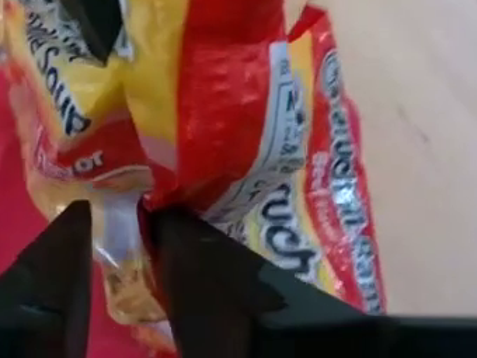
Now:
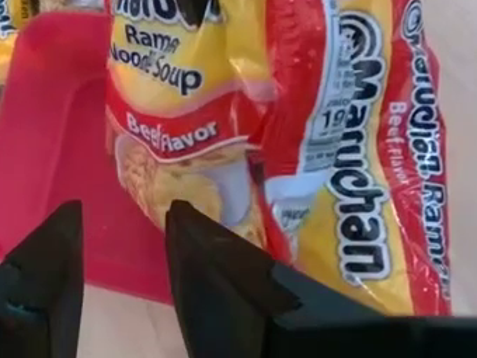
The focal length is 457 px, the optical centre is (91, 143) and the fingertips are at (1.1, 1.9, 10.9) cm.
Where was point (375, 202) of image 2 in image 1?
[309, 263]
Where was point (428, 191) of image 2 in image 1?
[356, 247]
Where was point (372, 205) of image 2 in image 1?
[307, 267]
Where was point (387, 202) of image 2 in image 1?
[321, 261]
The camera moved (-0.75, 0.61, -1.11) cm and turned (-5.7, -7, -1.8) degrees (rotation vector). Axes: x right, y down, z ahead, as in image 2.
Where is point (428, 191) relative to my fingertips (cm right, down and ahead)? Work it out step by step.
In image 1: (356, 247)
Lens distortion: small
With the camera's turn undone = (356, 247) rotated by (5.7, 7, 1.8) degrees = (427, 216)
Shift in y = 216 - 191 = 25 px
Pixels from centre = 216 - 143 = 73 px
Depth = (focal length · move down - pixels from centre · move ahead) / shift = (457 · 0.61 - 73 · (-1.11)) / 25 = (278.77 - (-81.03)) / 25 = 359.8 / 25 = 14.4 cm
Right of the camera ≈ 10.8 cm
Down from the camera ≈ 1.5 cm
Offset = (right, down, depth) - fingertips = (10.8, 1.5, 14.4) - (1.1, 1.9, 10.9) = (9.7, -0.4, 3.5) cm
Would the fingertips close on that exact spot? no
